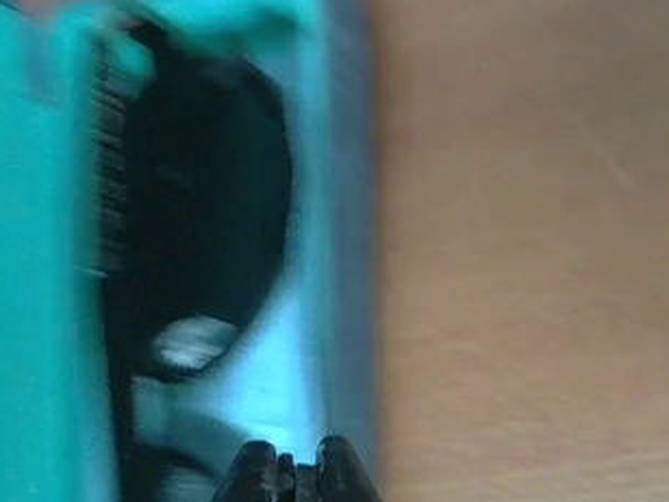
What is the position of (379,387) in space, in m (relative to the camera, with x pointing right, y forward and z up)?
(0.008, 0.152, -0.024)

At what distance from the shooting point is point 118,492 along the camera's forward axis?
0.499 feet

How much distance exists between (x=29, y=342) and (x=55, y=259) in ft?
0.05

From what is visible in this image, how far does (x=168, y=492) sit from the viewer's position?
6.18 inches

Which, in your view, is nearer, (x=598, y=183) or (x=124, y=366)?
(x=598, y=183)

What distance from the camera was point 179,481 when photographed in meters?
0.16

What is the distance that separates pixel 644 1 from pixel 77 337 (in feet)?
0.37

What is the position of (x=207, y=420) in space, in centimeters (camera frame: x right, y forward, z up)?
(-2.4, 16.0, -3.1)

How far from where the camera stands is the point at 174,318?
0.15 meters

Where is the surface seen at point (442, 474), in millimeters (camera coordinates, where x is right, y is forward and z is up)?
(18, 148, -37)

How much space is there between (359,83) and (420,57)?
0.01 metres

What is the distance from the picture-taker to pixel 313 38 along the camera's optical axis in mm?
137

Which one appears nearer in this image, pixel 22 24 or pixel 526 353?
pixel 526 353

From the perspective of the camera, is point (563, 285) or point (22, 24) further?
point (22, 24)

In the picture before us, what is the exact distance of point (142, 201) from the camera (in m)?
0.15

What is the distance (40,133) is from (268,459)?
0.317 ft

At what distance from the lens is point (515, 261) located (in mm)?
140

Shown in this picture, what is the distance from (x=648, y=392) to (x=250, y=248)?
0.218 feet

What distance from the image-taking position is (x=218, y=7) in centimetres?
14.4

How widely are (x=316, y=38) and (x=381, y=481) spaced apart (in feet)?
0.25

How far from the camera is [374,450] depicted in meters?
0.15
